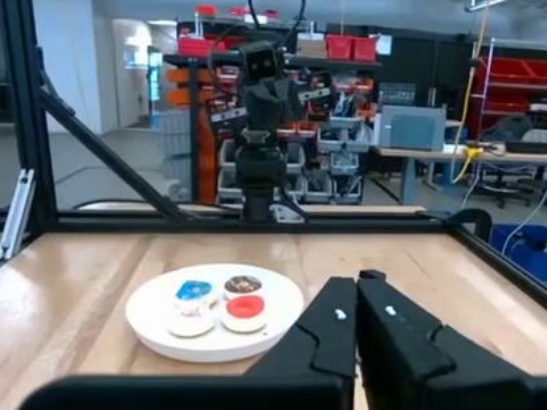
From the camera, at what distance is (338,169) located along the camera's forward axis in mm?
2290

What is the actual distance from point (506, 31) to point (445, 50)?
4.167 ft

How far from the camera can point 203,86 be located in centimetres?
240.2

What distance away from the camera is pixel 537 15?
15.074ft

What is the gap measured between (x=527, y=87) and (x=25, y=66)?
3367 millimetres

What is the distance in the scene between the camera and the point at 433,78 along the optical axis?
4.031 metres

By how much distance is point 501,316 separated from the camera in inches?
19.59

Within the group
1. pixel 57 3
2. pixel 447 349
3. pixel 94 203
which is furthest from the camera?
pixel 57 3

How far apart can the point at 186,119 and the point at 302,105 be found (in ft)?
6.516

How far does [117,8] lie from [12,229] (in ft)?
16.221

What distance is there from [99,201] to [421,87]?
148.12 inches

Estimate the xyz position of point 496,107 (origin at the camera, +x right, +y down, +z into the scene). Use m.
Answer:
(1.652, -0.723, 3.053)

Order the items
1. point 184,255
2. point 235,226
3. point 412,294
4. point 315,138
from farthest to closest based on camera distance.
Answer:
1. point 315,138
2. point 235,226
3. point 184,255
4. point 412,294

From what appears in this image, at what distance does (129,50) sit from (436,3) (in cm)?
344.9

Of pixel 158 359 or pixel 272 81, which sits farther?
pixel 272 81

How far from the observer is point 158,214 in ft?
2.641

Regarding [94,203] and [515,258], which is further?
[515,258]

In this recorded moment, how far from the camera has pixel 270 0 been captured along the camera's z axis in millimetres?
4676

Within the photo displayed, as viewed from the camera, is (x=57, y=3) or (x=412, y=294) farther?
(x=57, y=3)

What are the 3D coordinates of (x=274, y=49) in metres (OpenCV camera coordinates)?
(0.003, -0.220, 0.614)

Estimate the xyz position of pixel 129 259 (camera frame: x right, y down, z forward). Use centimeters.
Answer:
(-21.1, 8.1, 65.0)

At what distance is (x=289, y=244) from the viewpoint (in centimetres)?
72.9

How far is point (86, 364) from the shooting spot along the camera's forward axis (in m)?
0.412
